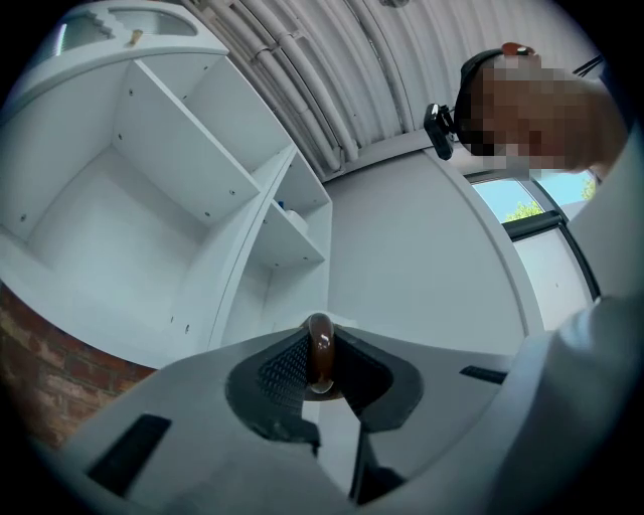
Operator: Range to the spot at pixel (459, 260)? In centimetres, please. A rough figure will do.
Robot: roughly 56 cm
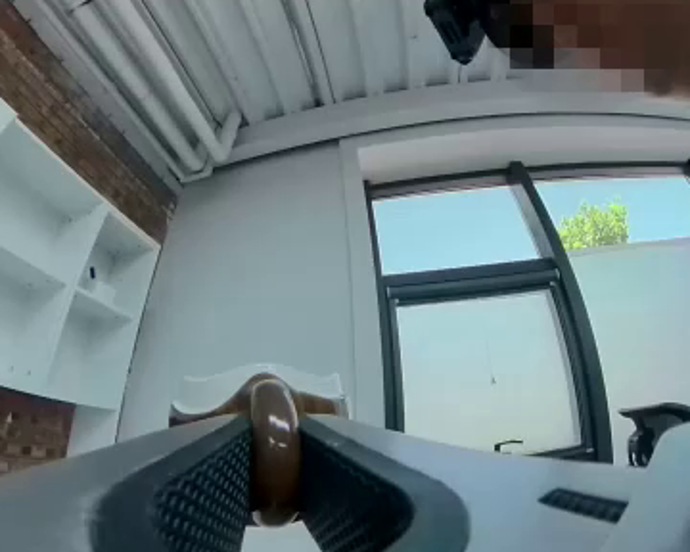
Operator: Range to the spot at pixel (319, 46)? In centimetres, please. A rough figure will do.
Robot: roughly 129 cm
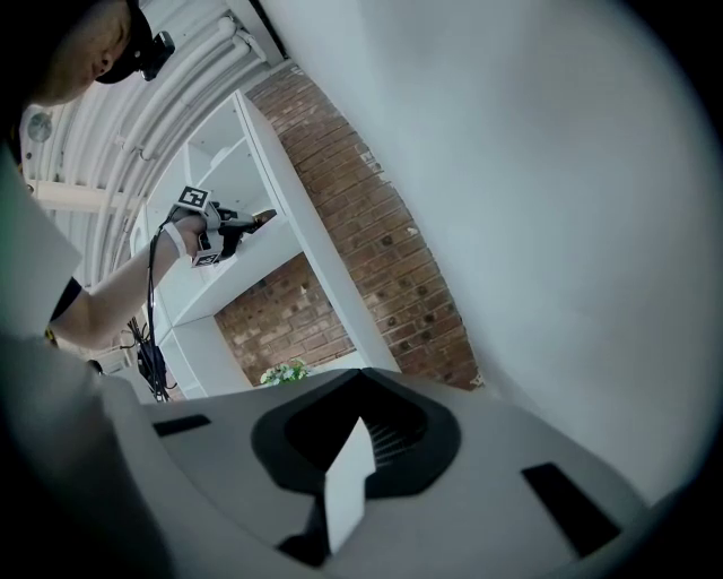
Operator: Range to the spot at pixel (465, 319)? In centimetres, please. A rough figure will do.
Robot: roughly 60 cm
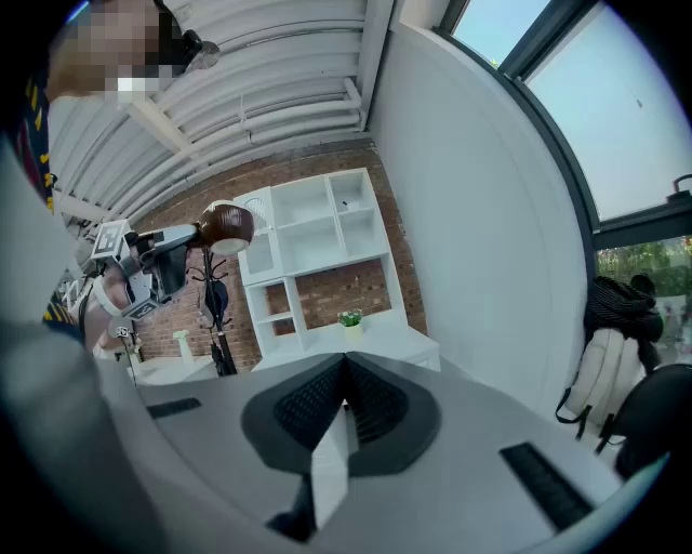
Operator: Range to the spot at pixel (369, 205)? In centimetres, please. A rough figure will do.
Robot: roughly 116 cm
